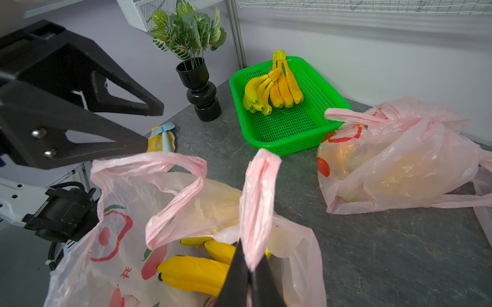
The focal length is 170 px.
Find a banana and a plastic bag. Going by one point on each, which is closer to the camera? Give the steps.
Banana: at (296, 93), depth ≈ 54.2 cm
Plastic bag: at (397, 157), depth ≈ 26.4 cm
Compare the depths: 26.4 < 54.2
Closer to the camera: plastic bag
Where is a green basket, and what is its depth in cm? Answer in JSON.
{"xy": [274, 134], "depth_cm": 52.4}
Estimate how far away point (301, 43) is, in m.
0.604
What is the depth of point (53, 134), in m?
0.103
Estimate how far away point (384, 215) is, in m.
0.342
